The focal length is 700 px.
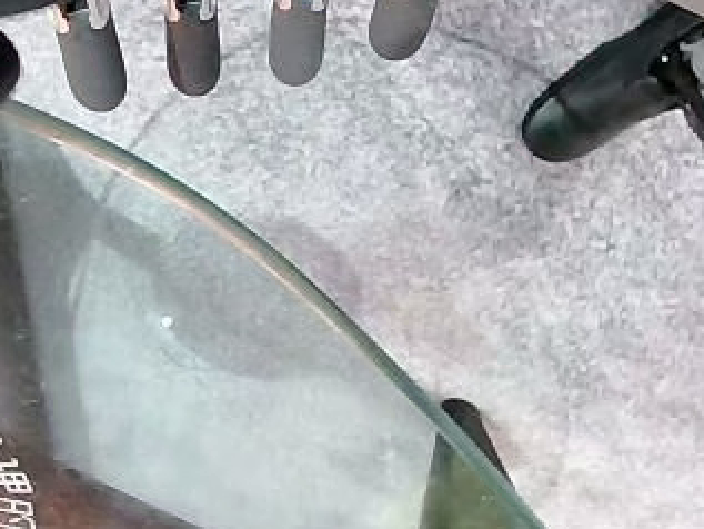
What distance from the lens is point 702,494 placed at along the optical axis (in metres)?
0.91

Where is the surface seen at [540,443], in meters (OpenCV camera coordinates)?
(0.211, 0.205, 0.865)

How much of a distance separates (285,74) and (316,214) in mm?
526

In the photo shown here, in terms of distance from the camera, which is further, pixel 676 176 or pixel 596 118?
pixel 676 176

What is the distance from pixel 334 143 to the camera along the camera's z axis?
2.121 feet

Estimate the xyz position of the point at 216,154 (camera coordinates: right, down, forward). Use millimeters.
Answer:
(-128, -104, 652)

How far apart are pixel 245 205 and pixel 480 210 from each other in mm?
223

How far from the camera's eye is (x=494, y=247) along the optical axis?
0.71m

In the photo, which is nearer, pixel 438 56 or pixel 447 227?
pixel 438 56

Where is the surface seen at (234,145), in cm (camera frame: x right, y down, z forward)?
(-11.0, -11.1, 64.7)

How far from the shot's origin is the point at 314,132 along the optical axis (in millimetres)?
640

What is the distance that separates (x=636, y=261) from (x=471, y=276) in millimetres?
147

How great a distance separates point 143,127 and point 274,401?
0.42m

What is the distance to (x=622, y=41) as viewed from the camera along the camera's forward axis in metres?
0.59

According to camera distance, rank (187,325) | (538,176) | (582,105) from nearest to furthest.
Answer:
(187,325)
(582,105)
(538,176)

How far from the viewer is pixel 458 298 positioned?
748 mm

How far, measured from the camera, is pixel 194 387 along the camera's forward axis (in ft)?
0.97

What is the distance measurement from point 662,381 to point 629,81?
0.36 meters

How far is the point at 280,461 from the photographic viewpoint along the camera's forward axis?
12.45 inches

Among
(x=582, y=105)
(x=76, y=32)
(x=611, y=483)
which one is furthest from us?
(x=611, y=483)

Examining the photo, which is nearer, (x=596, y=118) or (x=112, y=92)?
(x=112, y=92)

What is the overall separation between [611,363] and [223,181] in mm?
446

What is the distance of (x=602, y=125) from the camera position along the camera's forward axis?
0.61 metres
